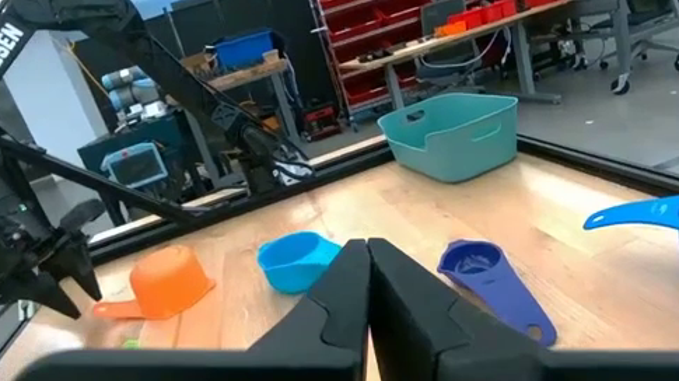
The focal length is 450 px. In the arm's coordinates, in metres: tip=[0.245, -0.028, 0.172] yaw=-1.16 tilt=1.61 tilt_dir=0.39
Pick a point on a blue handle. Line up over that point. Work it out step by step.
Blue handle: pixel (655, 212)
Spot straight below the gripper: below the image
Gap right in the image ≈ 0.204 m
Gap up in the image ≈ 0.207 m
Image right, in the arm's axes = (cos(yaw), sin(yaw)) = (cos(-1.16), sin(-1.16)) = (0.399, -0.917)
Image up, in the arm's axes = (-sin(yaw), cos(yaw)) = (0.917, 0.399)
Move = gap right * image right + gap up * image up = 0.204 * (0.399, -0.917) + 0.207 * (0.917, 0.399) = (0.271, -0.104) m
Target = tip + move = (0.245, -0.028) + (0.271, -0.104) = (0.516, -0.132) m
Length of the move = sqrt(0.271^2 + (-0.104)^2) = 0.290 m
Already lined up (within 0.02 m)? 0.290 >= 0.02, so no
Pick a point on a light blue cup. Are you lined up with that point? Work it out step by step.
Light blue cup: pixel (297, 255)
Spot straight below the gripper: below the image
Gap right in the image ≈ -0.085 m
Gap up in the image ≈ 0.331 m
Image right, in the arm's axes = (cos(yaw), sin(yaw)) = (cos(-1.16), sin(-1.16)) = (0.399, -0.917)
Image up, in the arm's axes = (-sin(yaw), cos(yaw)) = (0.917, 0.399)
Move = gap right * image right + gap up * image up = -0.085 * (0.399, -0.917) + 0.331 * (0.917, 0.399) = (0.270, 0.210) m
Target = tip + move = (0.245, -0.028) + (0.270, 0.210) = (0.515, 0.182) m
Length of the move = sqrt(0.270^2 + 0.210^2) = 0.342 m
Lined up (within 0.02 m)? 0.342 >= 0.02, so no
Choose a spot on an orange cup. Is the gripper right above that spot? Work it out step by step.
Orange cup: pixel (170, 280)
Spot straight below the gripper: below the image
Gap right in the image ≈ -0.229 m
Gap up in the image ≈ 0.339 m
Image right, in the arm's axes = (cos(yaw), sin(yaw)) = (cos(-1.16), sin(-1.16)) = (0.399, -0.917)
Image up, in the arm's axes = (-sin(yaw), cos(yaw)) = (0.917, 0.399)
Move = gap right * image right + gap up * image up = -0.229 * (0.399, -0.917) + 0.339 * (0.917, 0.399) = (0.219, 0.345) m
Target = tip + move = (0.245, -0.028) + (0.219, 0.345) = (0.464, 0.317) m
Length of the move = sqrt(0.219^2 + 0.345^2) = 0.409 m
Lined up (within 0.02 m)? 0.409 >= 0.02, so no
